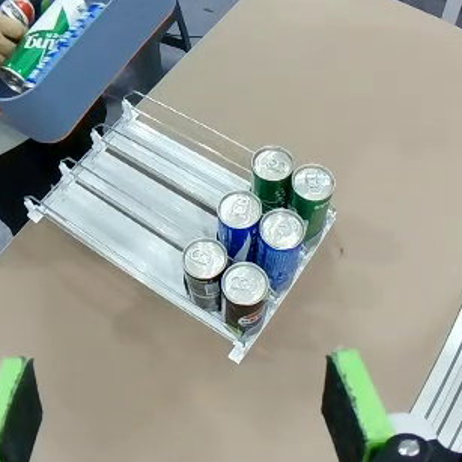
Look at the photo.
width (the green can seen at x=312, y=182) (cm) = 4
the black can seen at x=205, y=258 distance from lens (cm) = 61
the black can seen at x=205, y=258 width across (cm) = 4
measured distance the green can seen at x=312, y=182 to the black can seen at x=205, y=258 (cm) = 15
